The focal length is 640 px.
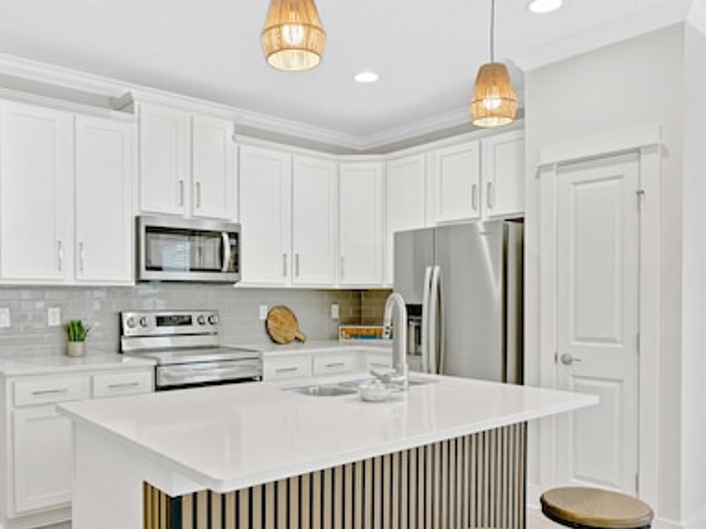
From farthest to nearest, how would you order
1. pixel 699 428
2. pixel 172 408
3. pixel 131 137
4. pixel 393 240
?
1. pixel 393 240
2. pixel 131 137
3. pixel 699 428
4. pixel 172 408

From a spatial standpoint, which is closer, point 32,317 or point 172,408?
point 172,408

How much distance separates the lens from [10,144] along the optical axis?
11.8ft

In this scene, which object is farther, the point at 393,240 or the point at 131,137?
the point at 393,240

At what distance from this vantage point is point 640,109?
11.6 feet

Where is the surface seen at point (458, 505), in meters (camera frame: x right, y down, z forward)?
(0.41, 0.95, 2.46)

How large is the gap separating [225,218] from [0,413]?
78.9 inches

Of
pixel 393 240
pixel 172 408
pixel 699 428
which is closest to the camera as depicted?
pixel 172 408

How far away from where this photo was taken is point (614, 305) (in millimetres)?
3577

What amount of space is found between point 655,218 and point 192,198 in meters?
2.85

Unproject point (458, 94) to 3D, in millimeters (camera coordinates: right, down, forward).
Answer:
(737, -1199, 4735)

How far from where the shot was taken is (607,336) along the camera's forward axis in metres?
3.60

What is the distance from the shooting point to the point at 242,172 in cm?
479

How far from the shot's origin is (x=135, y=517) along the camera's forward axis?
67.9 inches

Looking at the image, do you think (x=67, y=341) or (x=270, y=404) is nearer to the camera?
(x=270, y=404)

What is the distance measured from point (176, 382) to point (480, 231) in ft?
7.05

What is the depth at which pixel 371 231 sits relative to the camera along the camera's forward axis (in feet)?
17.7

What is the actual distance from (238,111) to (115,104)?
949 mm

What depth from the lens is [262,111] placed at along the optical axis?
200 inches

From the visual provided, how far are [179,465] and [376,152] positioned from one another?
15.9ft

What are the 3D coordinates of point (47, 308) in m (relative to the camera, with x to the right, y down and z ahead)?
(-1.99, 0.29, 3.99)

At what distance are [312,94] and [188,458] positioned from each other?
3.69 m

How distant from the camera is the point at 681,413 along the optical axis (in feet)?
10.8
